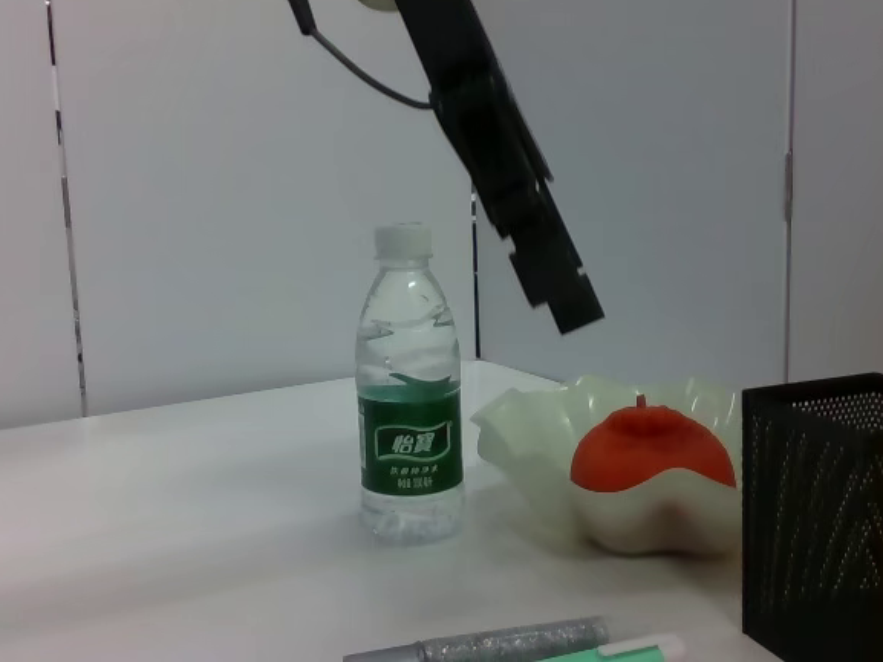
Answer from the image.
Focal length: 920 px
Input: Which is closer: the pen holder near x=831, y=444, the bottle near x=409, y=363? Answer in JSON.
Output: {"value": "pen holder"}
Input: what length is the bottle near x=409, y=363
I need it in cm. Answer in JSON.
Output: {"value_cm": 17.8}
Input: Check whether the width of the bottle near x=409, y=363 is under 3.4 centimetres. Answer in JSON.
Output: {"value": false}
